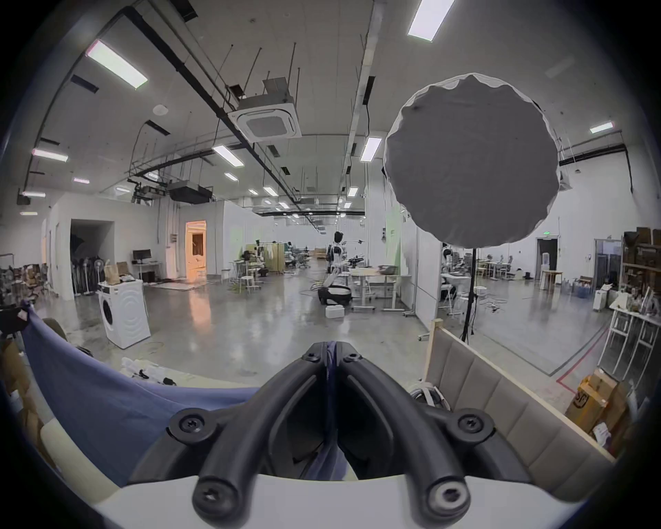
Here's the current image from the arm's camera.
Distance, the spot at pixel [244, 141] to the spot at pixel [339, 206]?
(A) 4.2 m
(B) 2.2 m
A
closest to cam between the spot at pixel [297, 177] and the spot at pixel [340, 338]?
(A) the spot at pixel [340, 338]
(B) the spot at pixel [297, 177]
A
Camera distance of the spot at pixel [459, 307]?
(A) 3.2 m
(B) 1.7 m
A
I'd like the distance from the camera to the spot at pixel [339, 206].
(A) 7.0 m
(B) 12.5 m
A
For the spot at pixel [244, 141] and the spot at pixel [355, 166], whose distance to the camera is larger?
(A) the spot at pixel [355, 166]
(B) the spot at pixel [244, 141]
A
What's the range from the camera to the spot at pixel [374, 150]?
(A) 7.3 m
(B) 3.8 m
B
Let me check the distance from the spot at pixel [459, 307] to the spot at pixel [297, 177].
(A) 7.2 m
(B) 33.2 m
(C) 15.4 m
A
